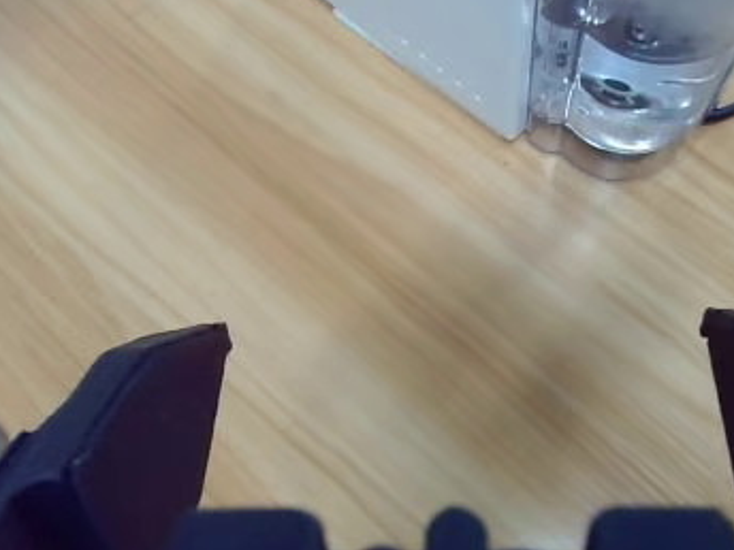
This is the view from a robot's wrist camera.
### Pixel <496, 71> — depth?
28.0 centimeters

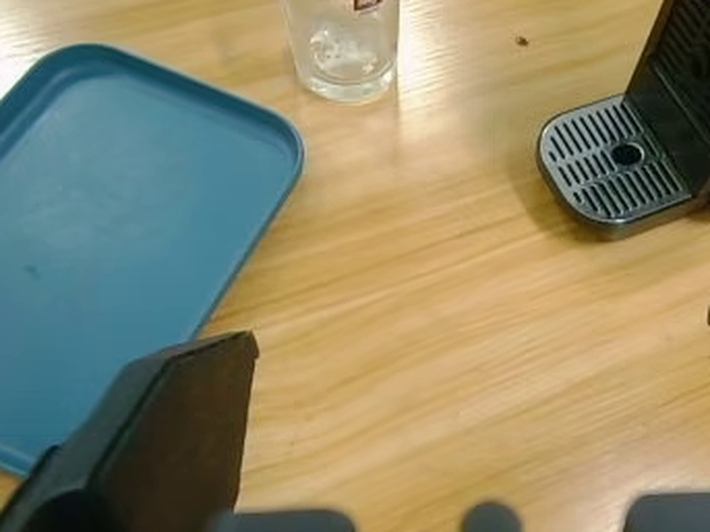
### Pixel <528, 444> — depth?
30.3 centimeters

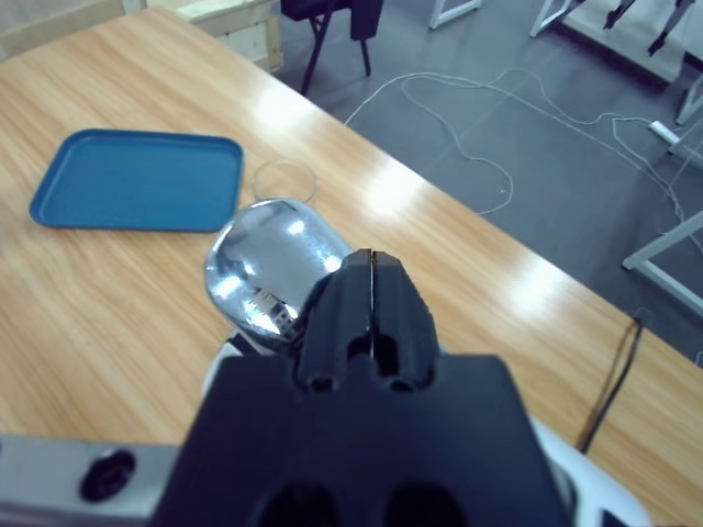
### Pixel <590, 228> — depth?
162.2 centimeters

